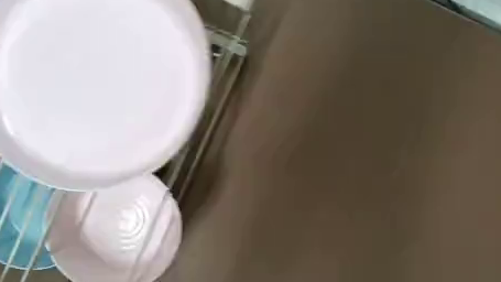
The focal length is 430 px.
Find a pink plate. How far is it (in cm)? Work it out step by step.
Pixel: (118, 229)
Opposite edges: (48, 250), (181, 226)
Span in pixels = √((181 − 48)² + (250 − 226)²) = 135 px
Physical span ≈ 12.1 cm
Depth = focal length × physical span / span in pixels = 430 × 12.1 / 135 = 38.5 cm
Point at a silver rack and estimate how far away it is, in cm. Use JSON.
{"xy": [220, 60], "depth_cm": 51.5}
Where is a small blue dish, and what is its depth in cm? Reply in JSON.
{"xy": [6, 214], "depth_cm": 41.9}
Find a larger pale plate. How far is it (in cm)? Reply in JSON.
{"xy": [86, 72], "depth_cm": 33.7}
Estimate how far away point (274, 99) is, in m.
0.525
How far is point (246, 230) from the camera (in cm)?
52.6
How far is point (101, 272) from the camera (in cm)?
39.4
